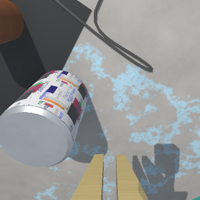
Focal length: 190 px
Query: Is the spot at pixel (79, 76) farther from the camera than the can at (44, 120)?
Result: yes
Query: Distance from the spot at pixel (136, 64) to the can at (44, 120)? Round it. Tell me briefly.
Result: About 14 centimetres, straight-line.
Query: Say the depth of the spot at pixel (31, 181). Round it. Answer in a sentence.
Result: It's roughly 37 centimetres from the lens.
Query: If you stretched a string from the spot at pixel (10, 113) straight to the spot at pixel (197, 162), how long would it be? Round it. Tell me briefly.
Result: Roughly 31 centimetres in a straight line.
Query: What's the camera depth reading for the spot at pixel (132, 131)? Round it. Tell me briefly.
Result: 30 centimetres from the camera.
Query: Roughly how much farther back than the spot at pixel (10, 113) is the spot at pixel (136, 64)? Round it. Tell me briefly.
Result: 8 centimetres.
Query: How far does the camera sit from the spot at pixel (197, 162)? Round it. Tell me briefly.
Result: 32 centimetres, roughly.
